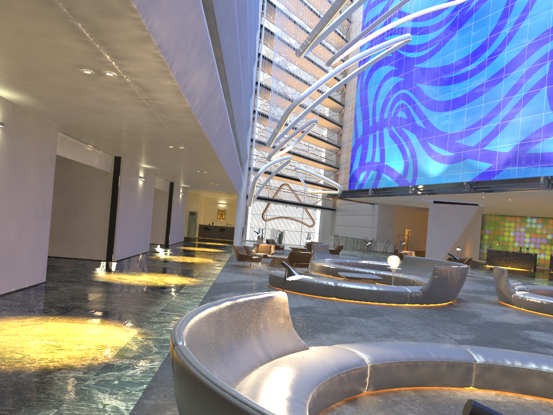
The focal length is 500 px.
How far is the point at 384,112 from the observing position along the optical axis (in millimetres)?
38331

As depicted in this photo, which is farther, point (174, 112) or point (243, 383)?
point (174, 112)

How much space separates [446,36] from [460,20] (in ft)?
4.68

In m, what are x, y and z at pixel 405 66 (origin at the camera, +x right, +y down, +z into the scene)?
(9.30, -10.14, 36.16)

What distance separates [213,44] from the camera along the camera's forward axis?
14.6 meters

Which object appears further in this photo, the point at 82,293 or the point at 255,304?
the point at 82,293

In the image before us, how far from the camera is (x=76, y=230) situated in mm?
16148

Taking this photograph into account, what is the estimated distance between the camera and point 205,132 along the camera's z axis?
1058cm

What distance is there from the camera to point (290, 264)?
57.2ft

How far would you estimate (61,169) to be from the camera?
1619cm

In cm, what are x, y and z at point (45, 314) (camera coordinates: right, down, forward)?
(-357, 166, 764)

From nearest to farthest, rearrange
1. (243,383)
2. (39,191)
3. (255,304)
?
(243,383), (255,304), (39,191)

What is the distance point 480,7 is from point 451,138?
7615mm

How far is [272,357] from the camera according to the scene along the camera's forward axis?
4.73 meters

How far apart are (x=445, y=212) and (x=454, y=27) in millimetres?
11903

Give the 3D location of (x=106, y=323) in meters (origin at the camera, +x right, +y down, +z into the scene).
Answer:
(-2.55, 1.74, 7.41)

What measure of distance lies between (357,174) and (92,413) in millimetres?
38389

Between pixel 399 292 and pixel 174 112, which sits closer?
pixel 174 112

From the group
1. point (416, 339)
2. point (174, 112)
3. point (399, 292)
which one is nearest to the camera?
point (416, 339)

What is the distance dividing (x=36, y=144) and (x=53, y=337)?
4.93 m

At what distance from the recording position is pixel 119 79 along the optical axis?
22.1 ft

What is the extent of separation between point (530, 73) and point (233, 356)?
26250 mm

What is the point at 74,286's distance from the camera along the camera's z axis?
1055cm
